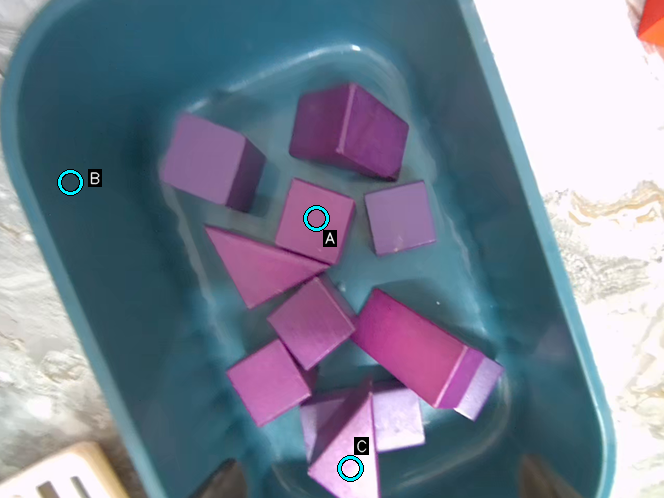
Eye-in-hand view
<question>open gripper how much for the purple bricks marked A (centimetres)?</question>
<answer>Approximately 2.9 cm</answer>
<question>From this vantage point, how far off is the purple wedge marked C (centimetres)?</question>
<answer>Approximately 14.3 cm</answer>
